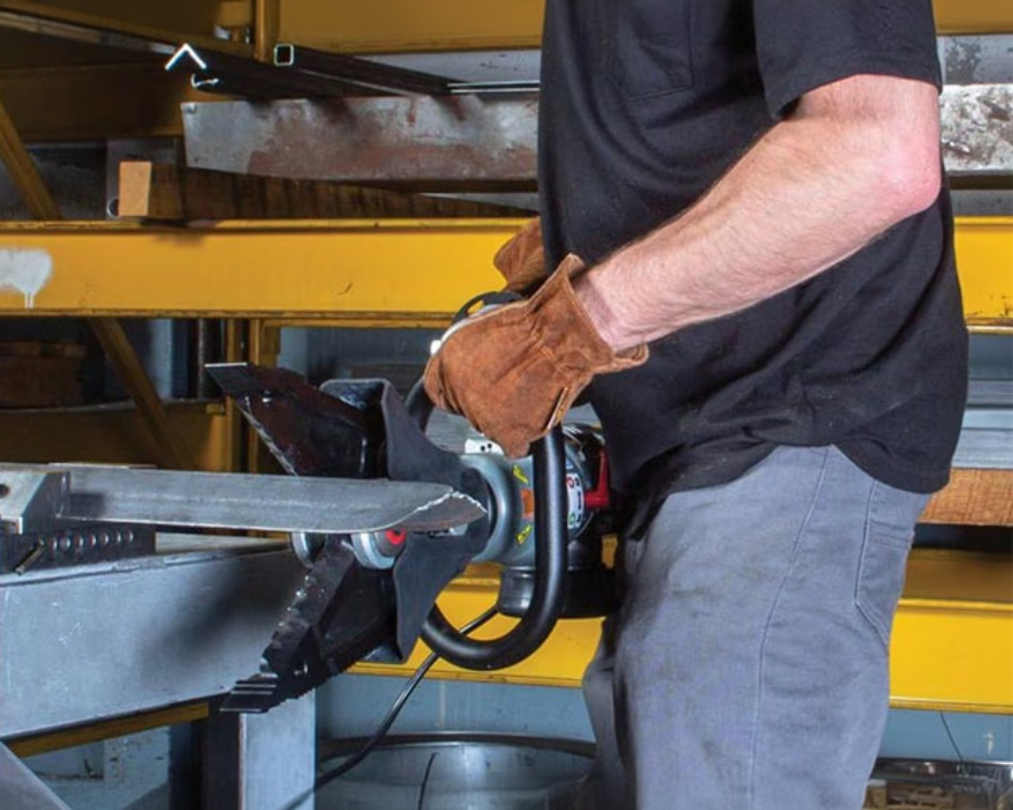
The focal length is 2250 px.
Estimate how far the power tool at (419,562) lies from the gray work pants at (754,644) in the physical scene.
0.28 meters
Is the camera more than 0.84 meters away from the brown leather welding glove at (522,363)? True or false?
true
distance pixel (388,608) and the brown leather welding glove at (522,363)
0.23 meters
What's the depth to the gray work pants at (754,644)?
1.78 meters
Estimate how far from the lens the power tool at (419,562) is.
1.84 meters
Report the point-to-point distance between pixel (775,670) and pixel (944,321).
0.33 meters
